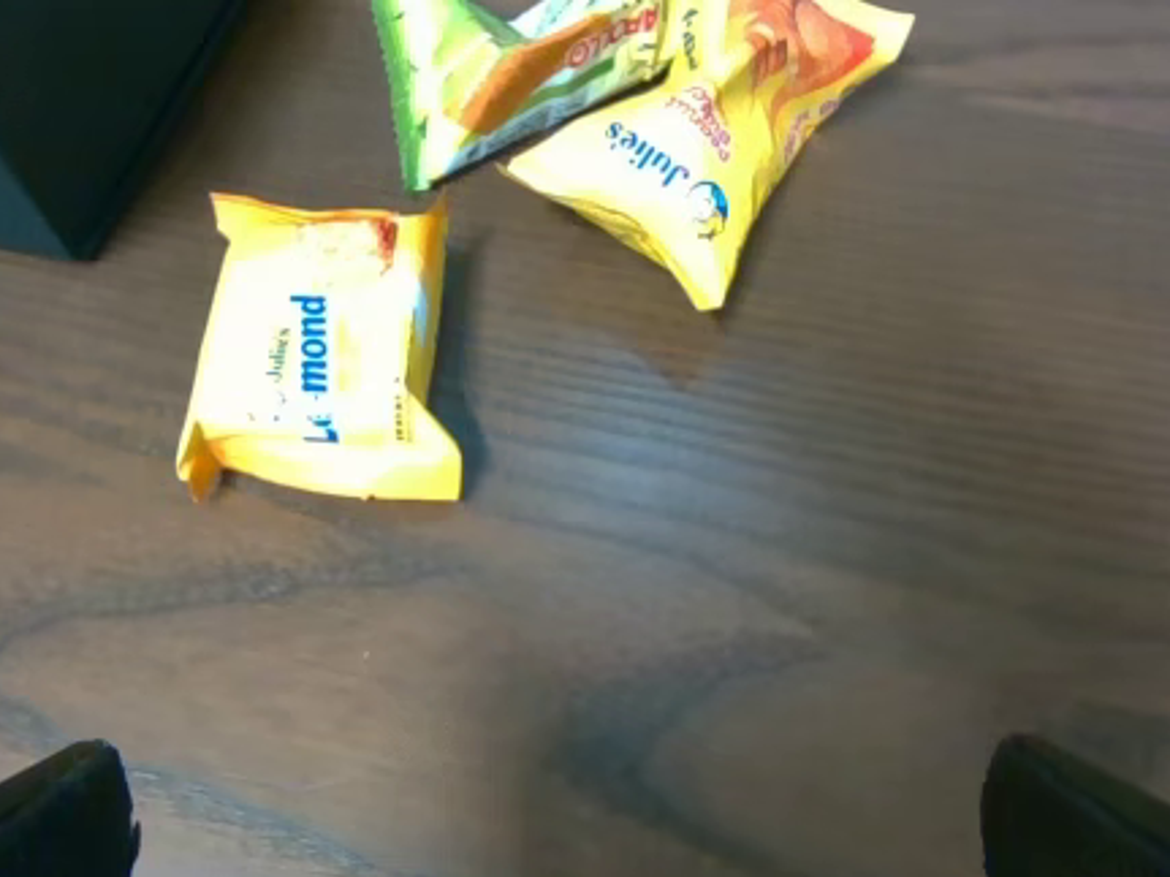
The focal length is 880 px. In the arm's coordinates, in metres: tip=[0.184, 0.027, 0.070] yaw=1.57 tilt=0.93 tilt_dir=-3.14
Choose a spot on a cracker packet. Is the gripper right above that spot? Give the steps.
Cracker packet: at (492, 80)
Where the gripper would land: (544, 875)
Error right in the picture ≈ -0.014 m
Error up in the picture ≈ 0.186 m
Picture right, in the arm's axes = (cos(yaw), sin(yaw)) = (cos(1.57), sin(1.57)) = (0.001, 1.000)
Picture up, in the arm's axes = (-sin(yaw), cos(yaw)) = (-1.000, 0.001)
Move = error right × picture right + error up × picture up = -0.014 × (0.001, 1.000) + 0.186 × (-1.000, 0.001) = (-0.186, -0.014) m
Goal = tip + move = (0.184, 0.027) + (-0.186, -0.014) = (-0.002, 0.013) m
Distance to move = √((-0.186)² + (-0.014)²) = 0.187 m
Lined up (within 0.02 m)? 0.187 ≥ 0.02, so no
